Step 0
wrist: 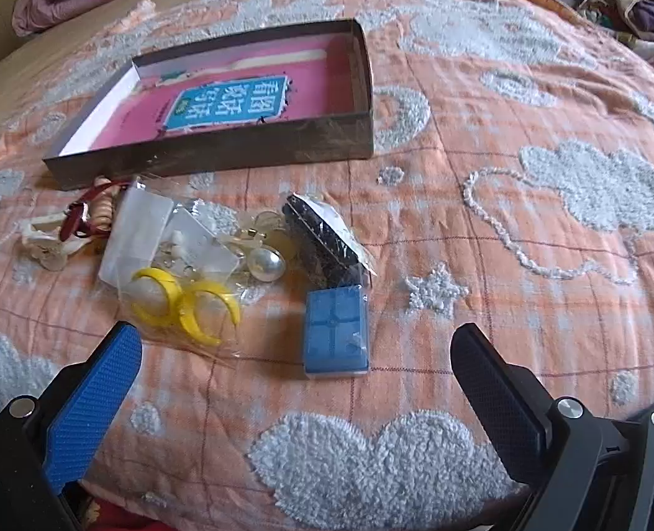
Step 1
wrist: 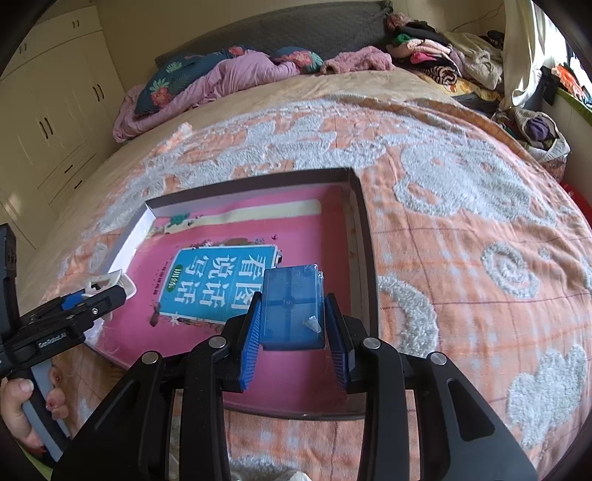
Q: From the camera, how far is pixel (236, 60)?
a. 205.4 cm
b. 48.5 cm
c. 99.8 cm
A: c.
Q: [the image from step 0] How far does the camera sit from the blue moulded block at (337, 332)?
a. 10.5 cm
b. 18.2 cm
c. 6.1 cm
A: b.
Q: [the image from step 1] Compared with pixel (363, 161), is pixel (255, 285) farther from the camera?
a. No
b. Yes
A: a.
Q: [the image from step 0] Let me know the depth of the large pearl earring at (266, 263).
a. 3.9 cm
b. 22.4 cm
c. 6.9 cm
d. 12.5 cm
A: b.
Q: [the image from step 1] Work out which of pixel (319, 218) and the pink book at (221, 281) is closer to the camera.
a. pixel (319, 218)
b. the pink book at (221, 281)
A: b.
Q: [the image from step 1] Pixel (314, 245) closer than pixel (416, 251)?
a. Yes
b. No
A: b.
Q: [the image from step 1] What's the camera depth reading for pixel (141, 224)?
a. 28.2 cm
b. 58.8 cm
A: a.
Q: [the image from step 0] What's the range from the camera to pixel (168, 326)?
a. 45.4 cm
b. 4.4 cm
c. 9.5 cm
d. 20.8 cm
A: d.
